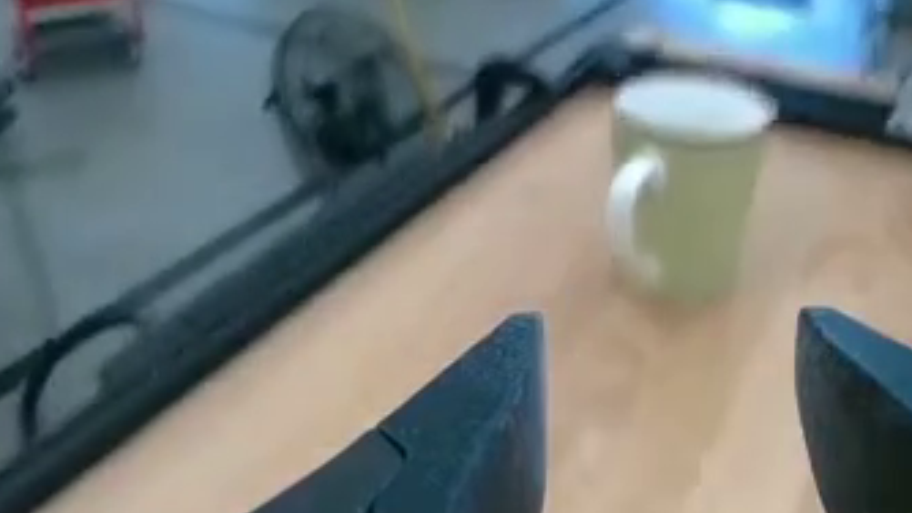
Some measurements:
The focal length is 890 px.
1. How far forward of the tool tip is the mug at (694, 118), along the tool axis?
0.391 m.
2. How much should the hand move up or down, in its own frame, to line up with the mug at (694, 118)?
Down: 0.082 m.
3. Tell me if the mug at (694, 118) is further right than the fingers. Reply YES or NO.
YES.
